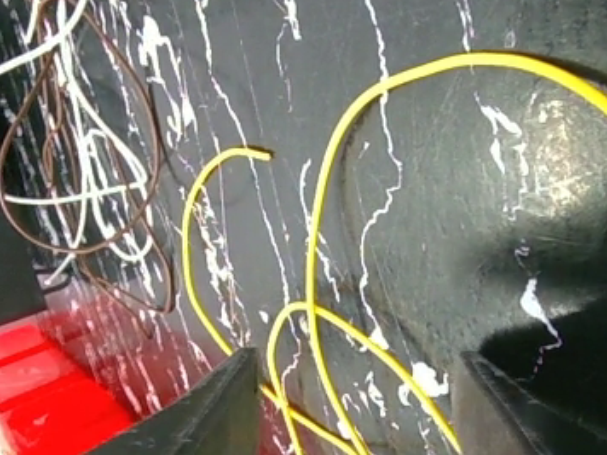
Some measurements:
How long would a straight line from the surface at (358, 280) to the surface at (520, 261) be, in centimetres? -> About 5.7 centimetres
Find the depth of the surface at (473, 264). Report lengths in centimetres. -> About 13.5 centimetres
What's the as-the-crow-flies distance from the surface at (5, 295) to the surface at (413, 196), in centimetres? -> About 40.1 centimetres
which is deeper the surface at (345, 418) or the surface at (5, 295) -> The surface at (5, 295)
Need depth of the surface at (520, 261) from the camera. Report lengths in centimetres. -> About 12.4 centimetres
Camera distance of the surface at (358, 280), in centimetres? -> About 17.3 centimetres
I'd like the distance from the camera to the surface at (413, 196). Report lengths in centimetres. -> About 14.5 centimetres
